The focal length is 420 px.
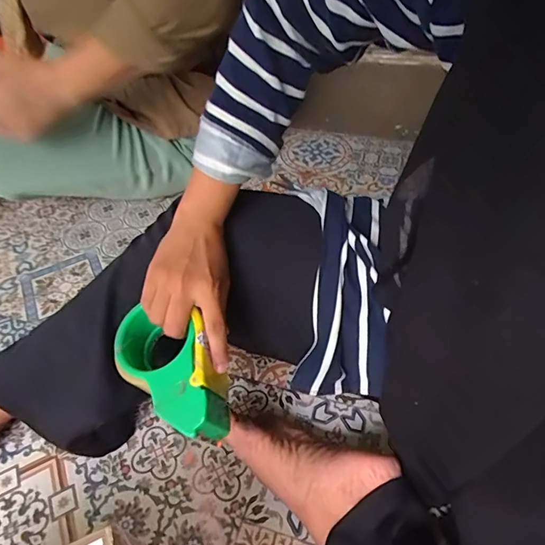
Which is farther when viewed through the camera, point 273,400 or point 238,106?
point 273,400

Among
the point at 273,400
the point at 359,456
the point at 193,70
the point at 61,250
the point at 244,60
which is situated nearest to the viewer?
the point at 244,60

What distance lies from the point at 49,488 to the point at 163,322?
0.809 ft

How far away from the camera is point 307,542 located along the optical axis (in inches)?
15.96

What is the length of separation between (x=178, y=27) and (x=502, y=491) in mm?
532

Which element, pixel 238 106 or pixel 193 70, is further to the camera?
pixel 193 70

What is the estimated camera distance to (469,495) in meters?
0.316

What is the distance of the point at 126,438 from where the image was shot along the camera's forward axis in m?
0.476

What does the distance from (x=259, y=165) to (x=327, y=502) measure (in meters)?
0.317

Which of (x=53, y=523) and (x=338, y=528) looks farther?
(x=53, y=523)

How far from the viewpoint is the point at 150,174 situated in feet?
2.278

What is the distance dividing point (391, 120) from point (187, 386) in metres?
1.073

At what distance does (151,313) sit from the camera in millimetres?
376

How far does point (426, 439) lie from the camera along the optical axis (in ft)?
1.113

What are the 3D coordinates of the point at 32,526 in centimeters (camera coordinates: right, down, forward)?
(-24.4, 25.8, 42.3)

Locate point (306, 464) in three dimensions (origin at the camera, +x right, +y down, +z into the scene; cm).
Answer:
(3.3, 18.6, 40.2)

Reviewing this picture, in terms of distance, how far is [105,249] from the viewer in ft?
2.256

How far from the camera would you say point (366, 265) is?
1.297ft

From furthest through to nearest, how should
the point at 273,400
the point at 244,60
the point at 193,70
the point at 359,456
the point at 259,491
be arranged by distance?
the point at 193,70
the point at 273,400
the point at 259,491
the point at 359,456
the point at 244,60

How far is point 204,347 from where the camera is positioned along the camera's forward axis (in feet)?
1.199

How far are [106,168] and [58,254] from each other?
0.532 feet

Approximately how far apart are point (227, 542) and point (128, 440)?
0.514 feet

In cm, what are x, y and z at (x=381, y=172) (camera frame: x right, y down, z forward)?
(20.7, -18.9, 78.7)
